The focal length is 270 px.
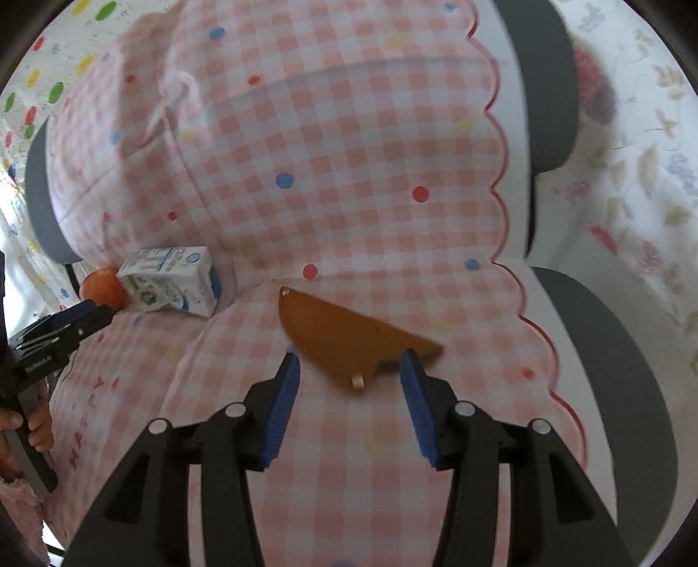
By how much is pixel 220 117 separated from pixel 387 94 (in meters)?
0.14

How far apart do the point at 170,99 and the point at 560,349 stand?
38.1 cm

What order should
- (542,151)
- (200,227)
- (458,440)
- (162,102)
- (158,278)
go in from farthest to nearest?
(200,227), (158,278), (542,151), (162,102), (458,440)

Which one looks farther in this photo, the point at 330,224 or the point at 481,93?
the point at 330,224

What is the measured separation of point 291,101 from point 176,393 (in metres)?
0.24

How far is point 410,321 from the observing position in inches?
8.14

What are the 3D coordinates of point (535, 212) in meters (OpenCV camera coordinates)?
(0.196, -0.086, 0.222)

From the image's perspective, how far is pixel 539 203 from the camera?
44.6cm

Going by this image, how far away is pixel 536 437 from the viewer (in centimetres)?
5.7

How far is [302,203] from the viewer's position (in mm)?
227

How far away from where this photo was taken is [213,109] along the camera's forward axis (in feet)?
0.53

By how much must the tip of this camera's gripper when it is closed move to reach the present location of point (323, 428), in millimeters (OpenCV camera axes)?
(-16, 45, 21)

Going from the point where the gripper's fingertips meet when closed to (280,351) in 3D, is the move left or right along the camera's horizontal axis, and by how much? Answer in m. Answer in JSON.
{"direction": "left", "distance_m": 0.052}

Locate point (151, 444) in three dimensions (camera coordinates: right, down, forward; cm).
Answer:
(-5.7, 4.3, 5.3)

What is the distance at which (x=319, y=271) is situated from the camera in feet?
0.88

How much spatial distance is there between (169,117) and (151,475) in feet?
0.84

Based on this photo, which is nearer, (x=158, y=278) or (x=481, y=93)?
(x=481, y=93)

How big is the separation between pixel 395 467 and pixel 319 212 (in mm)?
208

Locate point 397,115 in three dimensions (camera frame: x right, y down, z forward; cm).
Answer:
(3.9, -14.1, 17.6)

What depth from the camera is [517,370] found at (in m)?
0.15

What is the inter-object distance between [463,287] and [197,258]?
0.807 ft

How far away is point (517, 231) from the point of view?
22.0 centimetres

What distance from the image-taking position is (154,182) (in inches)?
7.66

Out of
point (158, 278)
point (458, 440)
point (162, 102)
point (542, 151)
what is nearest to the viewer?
point (458, 440)

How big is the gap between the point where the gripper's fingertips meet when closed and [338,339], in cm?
5.4

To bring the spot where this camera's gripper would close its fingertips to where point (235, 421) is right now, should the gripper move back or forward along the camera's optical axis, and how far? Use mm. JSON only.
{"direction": "back", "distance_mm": 60}

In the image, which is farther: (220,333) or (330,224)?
(330,224)
